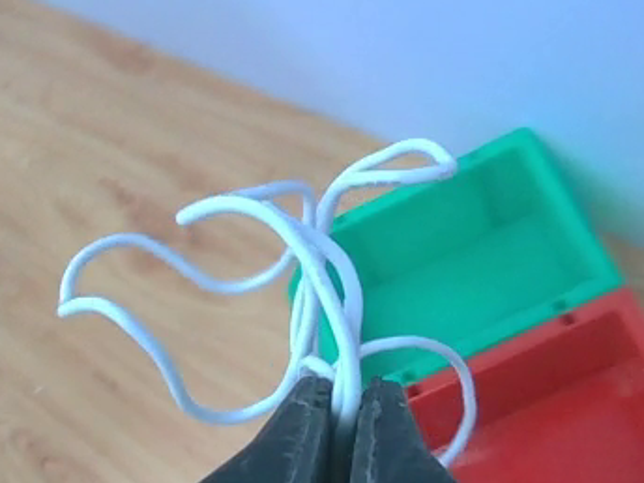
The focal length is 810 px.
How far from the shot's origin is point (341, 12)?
499mm

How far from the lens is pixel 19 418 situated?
591 millimetres

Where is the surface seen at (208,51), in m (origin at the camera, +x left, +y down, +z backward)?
(0.091, -0.155, -0.679)

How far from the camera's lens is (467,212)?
50.9 cm

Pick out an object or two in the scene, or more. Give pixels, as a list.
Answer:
- looped white cable (296, 261)

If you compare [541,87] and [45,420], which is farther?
[45,420]

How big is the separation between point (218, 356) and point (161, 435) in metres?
0.07

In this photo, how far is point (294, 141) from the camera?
2.091ft

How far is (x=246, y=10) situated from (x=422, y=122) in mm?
147

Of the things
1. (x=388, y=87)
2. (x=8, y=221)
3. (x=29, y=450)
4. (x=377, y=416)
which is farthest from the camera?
(x=8, y=221)

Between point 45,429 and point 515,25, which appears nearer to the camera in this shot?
point 515,25

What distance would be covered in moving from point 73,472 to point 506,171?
353 millimetres

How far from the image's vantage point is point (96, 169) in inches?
27.38

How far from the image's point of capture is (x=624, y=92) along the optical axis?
0.40 metres

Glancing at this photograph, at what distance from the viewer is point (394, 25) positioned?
47.4 cm

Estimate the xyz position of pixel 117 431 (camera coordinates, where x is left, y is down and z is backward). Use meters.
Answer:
(0.142, 0.132, -0.558)

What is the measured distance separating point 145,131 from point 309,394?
1.962 ft

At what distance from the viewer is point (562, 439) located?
452 mm
